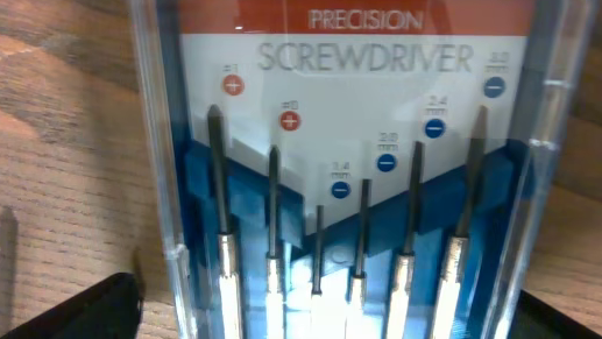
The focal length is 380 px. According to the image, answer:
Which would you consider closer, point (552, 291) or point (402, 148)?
point (402, 148)

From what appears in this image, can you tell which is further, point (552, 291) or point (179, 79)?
point (552, 291)

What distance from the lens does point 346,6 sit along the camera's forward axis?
0.067 metres

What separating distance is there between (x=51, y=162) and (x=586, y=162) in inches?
4.77

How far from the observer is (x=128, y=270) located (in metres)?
0.099

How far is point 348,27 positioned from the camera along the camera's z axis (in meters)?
0.068

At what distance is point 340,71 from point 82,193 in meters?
0.068

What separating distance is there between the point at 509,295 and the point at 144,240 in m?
0.086

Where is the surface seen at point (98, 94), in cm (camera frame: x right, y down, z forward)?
(-4.4, -1.6, 8.2)

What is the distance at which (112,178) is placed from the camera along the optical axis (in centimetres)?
8.9

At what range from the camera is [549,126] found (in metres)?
0.075

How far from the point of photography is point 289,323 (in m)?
0.089

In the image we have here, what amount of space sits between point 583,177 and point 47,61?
0.120m

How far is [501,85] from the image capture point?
2.80 inches

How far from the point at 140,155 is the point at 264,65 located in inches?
1.47

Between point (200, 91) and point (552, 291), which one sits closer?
point (200, 91)

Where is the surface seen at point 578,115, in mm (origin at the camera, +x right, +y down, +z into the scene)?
(58, -11, 77)

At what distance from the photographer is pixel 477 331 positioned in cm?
8.7

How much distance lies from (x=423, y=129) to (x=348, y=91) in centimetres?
1.7

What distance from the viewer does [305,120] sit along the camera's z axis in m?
0.074

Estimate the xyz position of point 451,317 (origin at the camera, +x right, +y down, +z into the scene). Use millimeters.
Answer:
(34, 33, 84)
